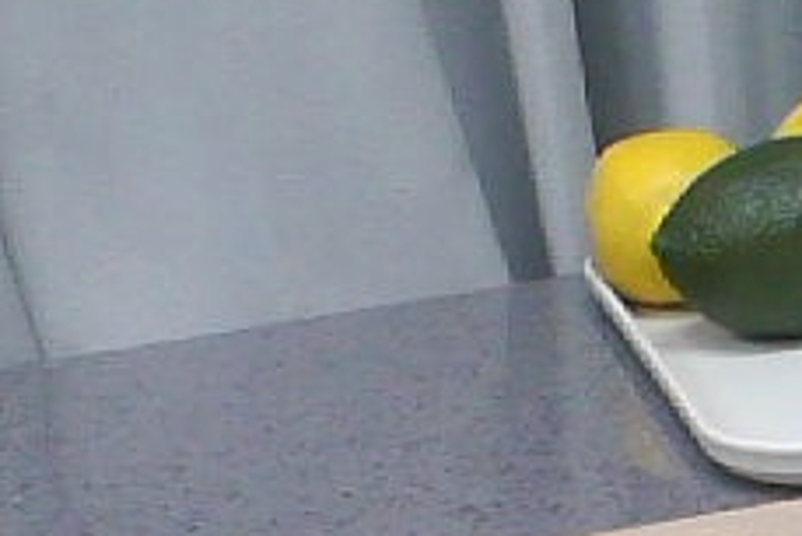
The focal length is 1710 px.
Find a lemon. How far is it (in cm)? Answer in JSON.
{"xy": [642, 173], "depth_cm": 59.6}
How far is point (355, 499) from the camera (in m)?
0.48
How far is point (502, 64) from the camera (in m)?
0.69
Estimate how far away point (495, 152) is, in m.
0.70
